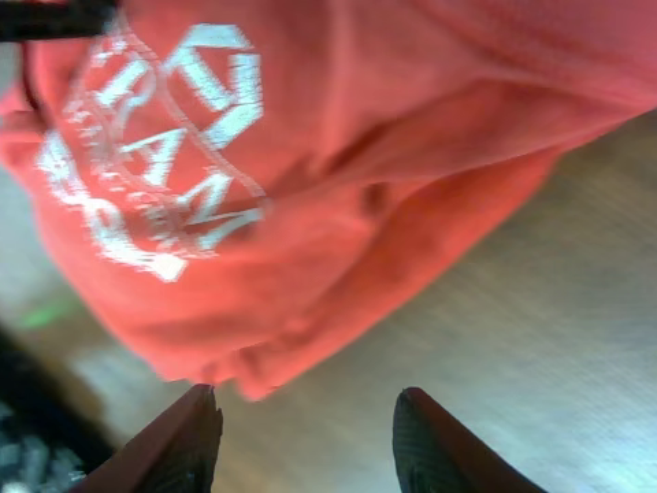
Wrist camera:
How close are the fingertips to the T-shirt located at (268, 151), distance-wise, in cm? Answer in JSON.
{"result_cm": 7.9}
